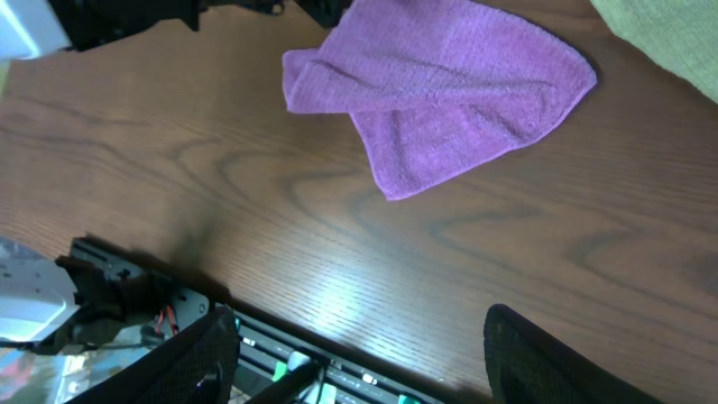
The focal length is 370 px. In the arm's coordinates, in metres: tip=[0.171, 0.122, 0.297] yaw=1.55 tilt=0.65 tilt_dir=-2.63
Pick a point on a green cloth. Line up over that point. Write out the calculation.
Green cloth: pixel (669, 27)
Spot straight below the gripper: (462, 267)
Gap right in the picture ≈ 0.181 m
Gap up in the picture ≈ 0.211 m
Picture right, in the arm's axes = (cos(yaw), sin(yaw)) = (cos(1.55), sin(1.55)) = (0.021, 1.000)
Picture up, in the arm's axes = (-sin(yaw), cos(yaw)) = (-1.000, 0.021)
Move = gap right × picture right + gap up × picture up = 0.181 × (0.021, 1.000) + 0.211 × (-1.000, 0.021) = (-0.207, 0.185) m
New position = tip + move = (0.171, 0.122) + (-0.207, 0.185) = (-0.036, 0.307) m
Length of the move = √((-0.207)² + 0.185²) = 0.278 m
Lined up before moving (within 0.02 m)? 0.278 ≥ 0.02, so no
